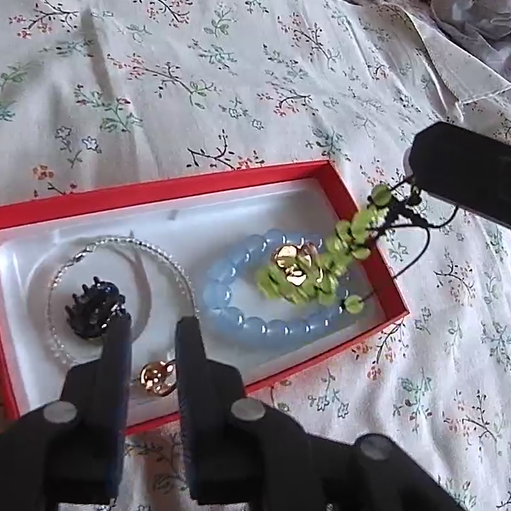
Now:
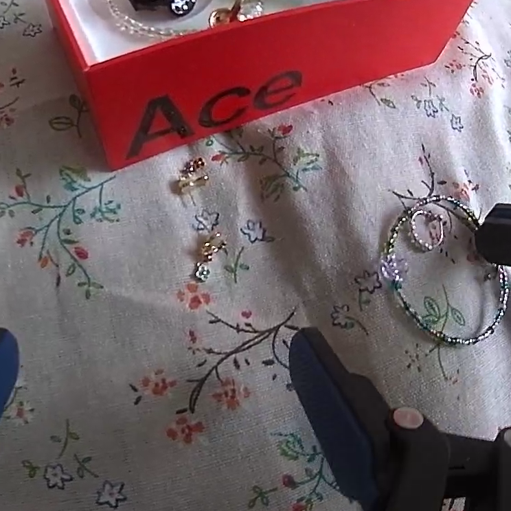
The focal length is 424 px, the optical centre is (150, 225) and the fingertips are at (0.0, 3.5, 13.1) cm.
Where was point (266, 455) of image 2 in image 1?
out of view
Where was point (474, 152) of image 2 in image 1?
[353, 435]
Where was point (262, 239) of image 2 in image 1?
out of view
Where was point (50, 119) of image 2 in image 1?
out of view
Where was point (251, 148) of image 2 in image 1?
[152, 445]
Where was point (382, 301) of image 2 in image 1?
out of view
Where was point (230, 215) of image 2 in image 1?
[126, 501]
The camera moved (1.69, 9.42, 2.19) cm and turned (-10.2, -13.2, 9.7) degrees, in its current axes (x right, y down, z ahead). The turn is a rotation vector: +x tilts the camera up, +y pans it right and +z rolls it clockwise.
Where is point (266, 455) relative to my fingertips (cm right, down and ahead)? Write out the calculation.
In image 1: out of view, so can't triangulate
Depth ≈ 11.6 cm
Right of the camera ≈ 3.7 cm
Down from the camera ≈ 7.3 cm
Offset = (right, down, depth) − fingertips = (3.7, 7.3, 11.6) − (0.0, 3.5, 13.1) = (3.7, 3.8, -1.5) cm
Is that point where the fingertips would close? no
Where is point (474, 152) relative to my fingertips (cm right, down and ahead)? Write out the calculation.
In image 1: (353, 435)
Lens distortion: too large to triangulate
Depth ≈ 15.5 cm
Right of the camera ≈ 15.4 cm
Down from the camera ≈ -3.4 cm
Offset = (right, down, depth) − fingertips = (15.4, -3.4, 15.5) − (0.0, 3.5, 13.1) = (15.4, -6.9, 2.4) cm
Is that point where the fingertips would close? no
